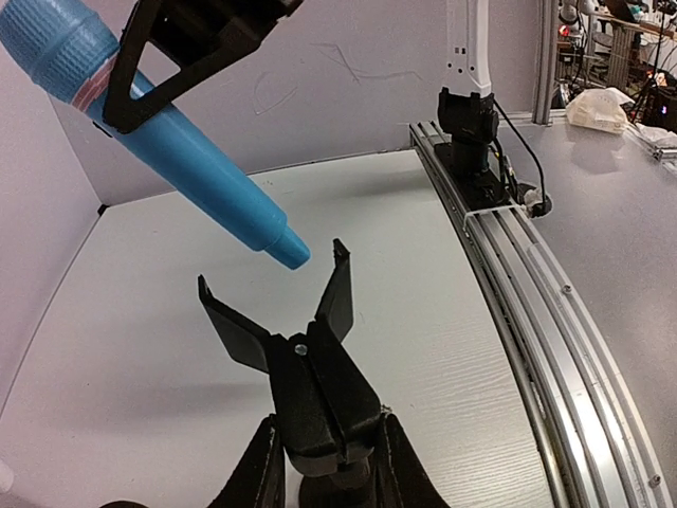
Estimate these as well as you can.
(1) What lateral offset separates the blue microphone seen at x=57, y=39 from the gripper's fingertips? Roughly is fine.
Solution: left 0.12 meters
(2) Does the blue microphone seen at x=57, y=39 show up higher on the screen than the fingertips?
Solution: yes
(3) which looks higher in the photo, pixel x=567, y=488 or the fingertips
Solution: the fingertips
